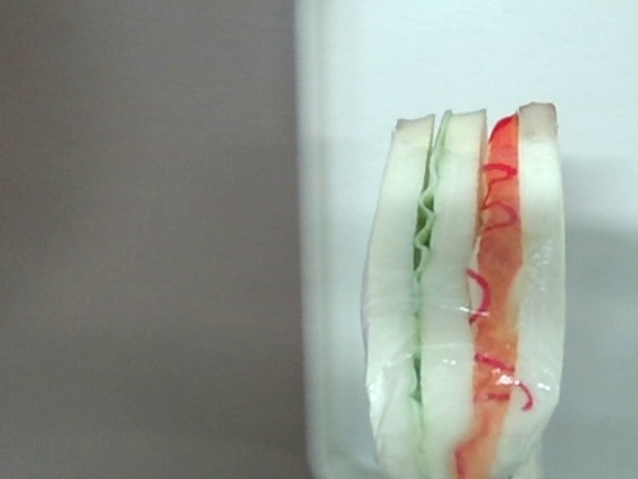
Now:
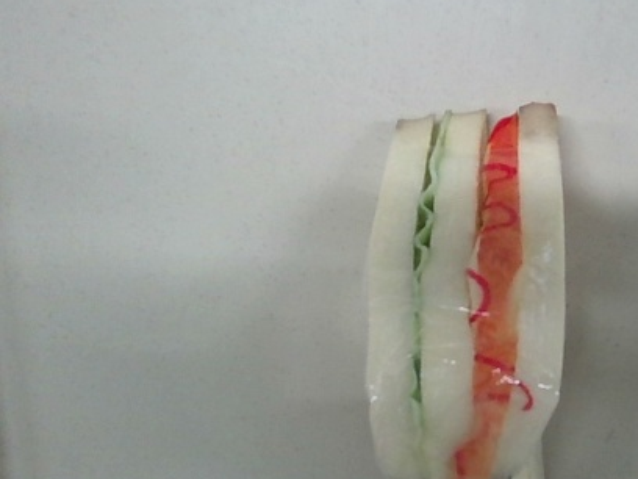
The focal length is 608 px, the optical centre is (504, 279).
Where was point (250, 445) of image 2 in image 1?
hidden
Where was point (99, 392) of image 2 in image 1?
hidden
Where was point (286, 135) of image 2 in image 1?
[579, 141]
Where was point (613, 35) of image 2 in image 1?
out of view
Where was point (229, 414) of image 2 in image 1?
hidden
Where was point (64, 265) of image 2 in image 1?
hidden
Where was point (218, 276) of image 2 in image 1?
hidden
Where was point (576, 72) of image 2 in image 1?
out of view
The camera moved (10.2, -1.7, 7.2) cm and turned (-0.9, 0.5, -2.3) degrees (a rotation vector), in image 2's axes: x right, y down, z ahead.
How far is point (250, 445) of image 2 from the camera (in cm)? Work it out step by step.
Match in image 1: hidden, so can't triangulate
Estimated depth ≈ 22.4 cm
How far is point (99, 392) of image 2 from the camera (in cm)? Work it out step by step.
Match in image 1: hidden, so can't triangulate
Estimated depth ≈ 21.8 cm
